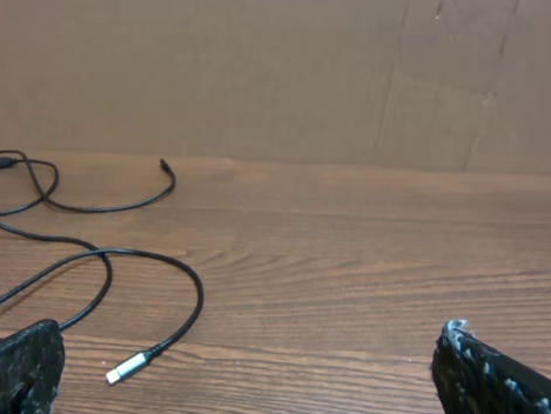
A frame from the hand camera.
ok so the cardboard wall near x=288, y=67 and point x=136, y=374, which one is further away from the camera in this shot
the cardboard wall near x=288, y=67

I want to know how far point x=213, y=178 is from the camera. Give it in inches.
21.8 in

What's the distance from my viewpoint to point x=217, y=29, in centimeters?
53.8 cm

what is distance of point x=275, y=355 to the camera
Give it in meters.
0.293 m

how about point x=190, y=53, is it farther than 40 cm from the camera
yes

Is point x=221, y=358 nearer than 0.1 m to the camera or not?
no

